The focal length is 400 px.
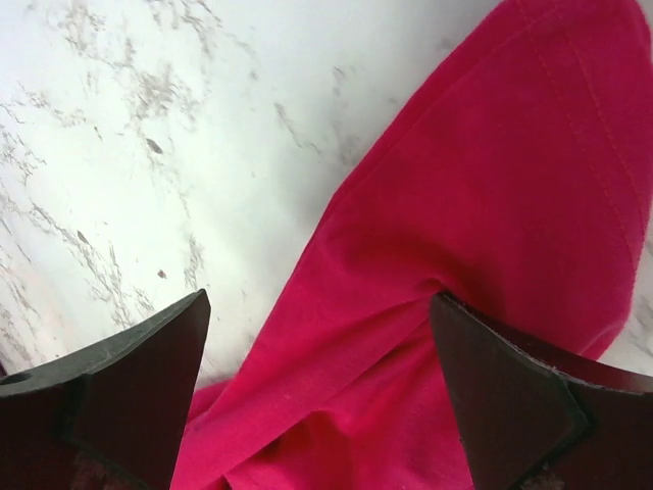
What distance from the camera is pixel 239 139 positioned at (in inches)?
7.21

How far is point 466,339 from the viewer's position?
0.115 m

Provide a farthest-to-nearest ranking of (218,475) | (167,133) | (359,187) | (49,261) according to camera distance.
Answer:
(49,261)
(218,475)
(167,133)
(359,187)

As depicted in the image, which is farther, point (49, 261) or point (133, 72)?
point (49, 261)

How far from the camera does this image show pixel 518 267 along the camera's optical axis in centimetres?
12.0

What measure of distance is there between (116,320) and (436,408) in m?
0.255

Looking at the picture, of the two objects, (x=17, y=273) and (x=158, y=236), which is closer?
(x=158, y=236)

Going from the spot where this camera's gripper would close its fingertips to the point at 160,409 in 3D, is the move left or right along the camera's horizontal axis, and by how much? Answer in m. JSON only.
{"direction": "left", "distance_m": 0.042}

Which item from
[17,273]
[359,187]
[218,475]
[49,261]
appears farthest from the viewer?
[17,273]

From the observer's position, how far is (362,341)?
15.6cm

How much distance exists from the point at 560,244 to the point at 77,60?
10.65 inches

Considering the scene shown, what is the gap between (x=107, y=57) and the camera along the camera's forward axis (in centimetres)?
21.9

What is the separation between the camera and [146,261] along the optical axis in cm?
25.9

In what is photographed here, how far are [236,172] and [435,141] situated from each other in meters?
0.101

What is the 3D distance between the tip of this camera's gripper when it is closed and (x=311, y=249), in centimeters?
2.0

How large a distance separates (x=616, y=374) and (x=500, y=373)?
0.024m

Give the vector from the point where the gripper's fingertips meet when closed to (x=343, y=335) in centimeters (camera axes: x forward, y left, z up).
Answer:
(1.0, -0.9, -1.5)

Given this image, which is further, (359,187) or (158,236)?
(158,236)

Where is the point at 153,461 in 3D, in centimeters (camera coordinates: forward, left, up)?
(10.1, 4.4, -5.5)

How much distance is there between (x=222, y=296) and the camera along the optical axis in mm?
225

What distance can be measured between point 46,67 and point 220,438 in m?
0.255

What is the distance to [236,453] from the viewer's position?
213 mm

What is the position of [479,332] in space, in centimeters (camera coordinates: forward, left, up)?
(10.6, -4.1, -2.3)

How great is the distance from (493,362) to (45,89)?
0.313 m

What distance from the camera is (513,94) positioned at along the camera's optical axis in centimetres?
11.0

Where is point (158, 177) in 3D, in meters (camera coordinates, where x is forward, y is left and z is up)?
(0.224, 0.094, 0.039)

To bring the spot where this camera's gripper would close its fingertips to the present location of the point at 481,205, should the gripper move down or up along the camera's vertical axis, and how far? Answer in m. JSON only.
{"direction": "up", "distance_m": 0.033}
